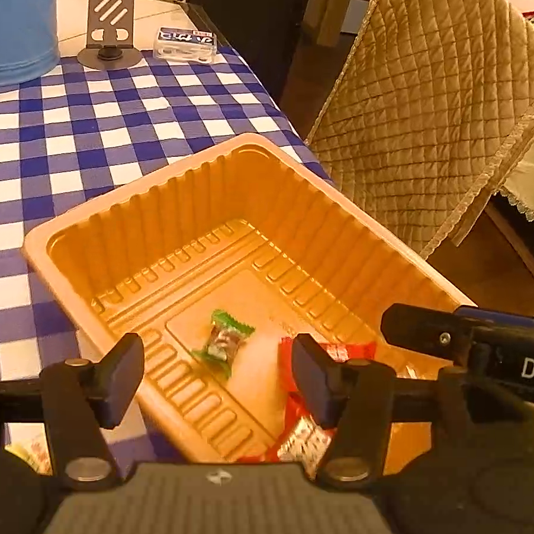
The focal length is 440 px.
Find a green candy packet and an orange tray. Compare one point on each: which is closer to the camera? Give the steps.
Green candy packet: at (228, 332), depth: about 29.1 cm
Orange tray: at (234, 228), depth: about 37.8 cm
Compare the depths: 29.1 < 37.8
Closer to the camera: green candy packet
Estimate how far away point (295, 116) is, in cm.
202.4
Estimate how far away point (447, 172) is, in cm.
71.2
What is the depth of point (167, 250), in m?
0.34
